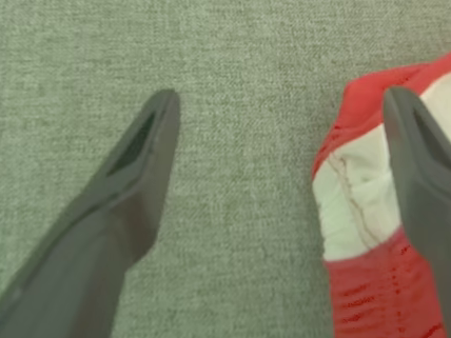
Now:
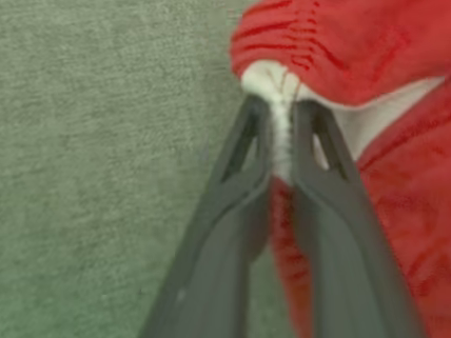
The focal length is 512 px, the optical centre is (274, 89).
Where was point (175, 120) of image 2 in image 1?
[270, 300]
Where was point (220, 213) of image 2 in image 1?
on the gripper
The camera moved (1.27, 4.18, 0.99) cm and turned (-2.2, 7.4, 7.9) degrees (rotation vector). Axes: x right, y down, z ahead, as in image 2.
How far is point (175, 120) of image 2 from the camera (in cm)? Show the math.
Match in image 1: (270, 300)
Lens distortion: small
Corrected for the turn = (270, 300) rotated by (2.2, -7.4, -7.9) degrees = (232, 282)
Parallax in y = 282 − 120 = 162 px
Pixels from centre = 282 − 89 = 193 px
Depth = (focal length × move down − pixels from centre × move ahead) ÷ parallax = (512 × 4.18 − 193 × 0.99) ÷ 162 = (2140.16 − 191.07) ÷ 162 = 1949.09 ÷ 162 = 12.0 cm
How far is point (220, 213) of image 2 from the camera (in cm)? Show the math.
Match in image 1: it moves with the camera, so can't triangulate
Depth ≈ 7.4 cm
